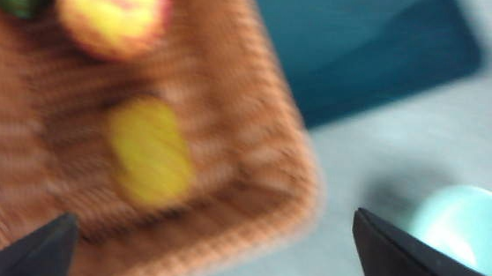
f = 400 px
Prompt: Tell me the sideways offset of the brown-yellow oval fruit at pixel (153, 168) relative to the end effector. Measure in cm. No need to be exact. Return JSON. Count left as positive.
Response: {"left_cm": 4}

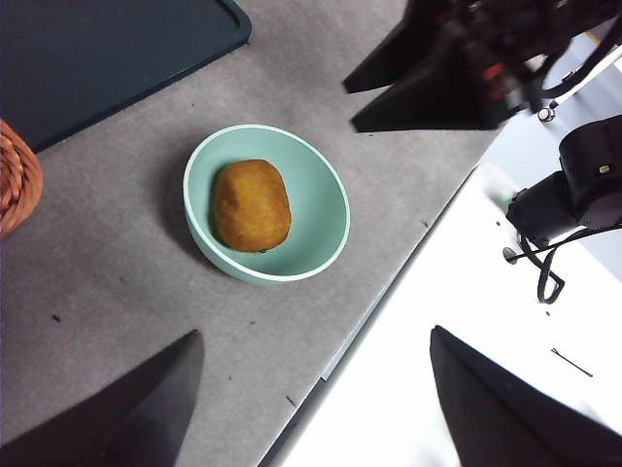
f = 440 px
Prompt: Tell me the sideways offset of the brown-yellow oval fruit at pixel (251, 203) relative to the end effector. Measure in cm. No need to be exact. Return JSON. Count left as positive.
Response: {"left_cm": 5}

